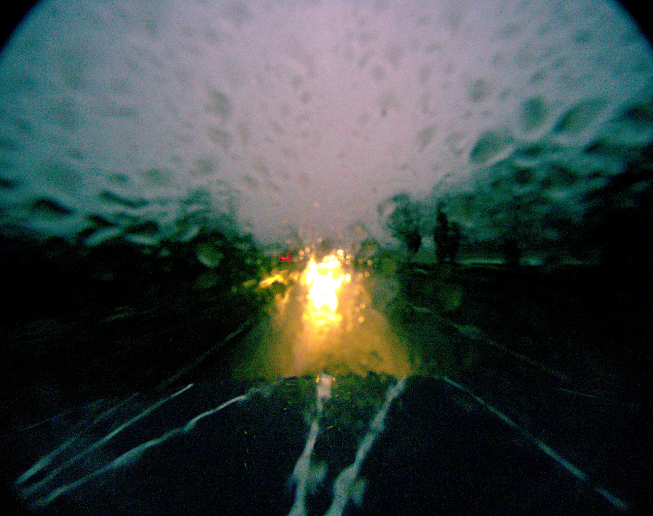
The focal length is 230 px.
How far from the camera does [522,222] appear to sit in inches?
487

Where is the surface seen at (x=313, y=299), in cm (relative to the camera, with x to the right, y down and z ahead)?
(-60, 156, 926)

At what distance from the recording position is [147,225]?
25.3m

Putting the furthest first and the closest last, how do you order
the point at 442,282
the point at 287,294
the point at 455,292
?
1. the point at 442,282
2. the point at 287,294
3. the point at 455,292

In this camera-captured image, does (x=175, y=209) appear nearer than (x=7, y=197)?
No

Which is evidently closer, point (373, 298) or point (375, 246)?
point (373, 298)

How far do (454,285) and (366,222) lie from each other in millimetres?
30921

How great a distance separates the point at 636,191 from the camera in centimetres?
1562

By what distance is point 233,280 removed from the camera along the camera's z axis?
73.0 ft

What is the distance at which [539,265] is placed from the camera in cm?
3079

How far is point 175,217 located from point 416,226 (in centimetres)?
3888

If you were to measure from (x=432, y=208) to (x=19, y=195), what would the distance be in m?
47.5

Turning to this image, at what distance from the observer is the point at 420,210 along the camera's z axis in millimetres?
39492

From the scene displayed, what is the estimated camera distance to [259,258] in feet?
110

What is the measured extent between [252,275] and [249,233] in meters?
21.8

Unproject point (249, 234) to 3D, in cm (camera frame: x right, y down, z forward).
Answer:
(-1646, -541, 4844)

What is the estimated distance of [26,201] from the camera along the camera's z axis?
1794 cm

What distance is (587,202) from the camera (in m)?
17.8

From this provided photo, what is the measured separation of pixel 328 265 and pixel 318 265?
98 cm

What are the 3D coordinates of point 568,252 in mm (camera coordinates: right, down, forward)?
(28515, -926, 27161)

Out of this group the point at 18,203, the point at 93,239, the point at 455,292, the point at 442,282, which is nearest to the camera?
the point at 455,292

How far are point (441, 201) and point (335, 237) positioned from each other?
22418 mm

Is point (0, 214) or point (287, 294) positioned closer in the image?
point (287, 294)
